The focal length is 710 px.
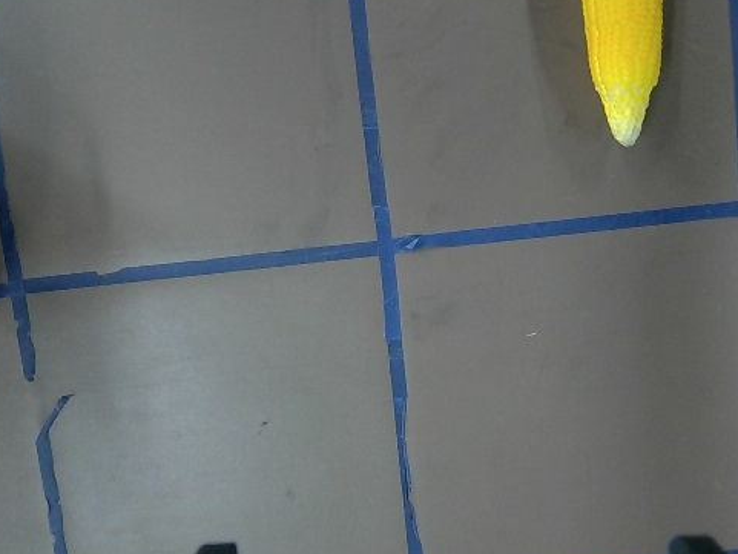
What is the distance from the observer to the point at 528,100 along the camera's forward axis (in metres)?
0.45

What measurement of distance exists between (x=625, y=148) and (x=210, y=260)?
0.28 metres

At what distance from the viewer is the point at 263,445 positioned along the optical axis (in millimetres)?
483

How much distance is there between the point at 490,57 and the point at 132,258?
26.3 cm

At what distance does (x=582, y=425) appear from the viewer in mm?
473

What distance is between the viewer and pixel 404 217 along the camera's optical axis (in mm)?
462

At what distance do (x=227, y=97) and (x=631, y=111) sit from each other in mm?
247

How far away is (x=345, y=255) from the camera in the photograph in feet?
1.53

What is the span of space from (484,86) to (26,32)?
288 millimetres

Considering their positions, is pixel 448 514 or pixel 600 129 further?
pixel 448 514

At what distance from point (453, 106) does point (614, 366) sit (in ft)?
0.66

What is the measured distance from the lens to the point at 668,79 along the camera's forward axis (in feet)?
1.46

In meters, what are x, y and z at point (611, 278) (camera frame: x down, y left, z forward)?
(0.001, -0.159, 0.461)

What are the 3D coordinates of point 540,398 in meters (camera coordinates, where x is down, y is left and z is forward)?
(0.081, -0.115, 0.471)

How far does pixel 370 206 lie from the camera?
1.514 ft

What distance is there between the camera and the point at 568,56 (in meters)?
0.45

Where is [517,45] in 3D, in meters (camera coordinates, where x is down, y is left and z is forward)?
(-0.145, -0.093, 0.447)

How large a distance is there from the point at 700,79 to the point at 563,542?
0.32 metres

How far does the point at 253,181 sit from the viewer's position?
463 mm

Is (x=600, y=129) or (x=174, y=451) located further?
(x=174, y=451)
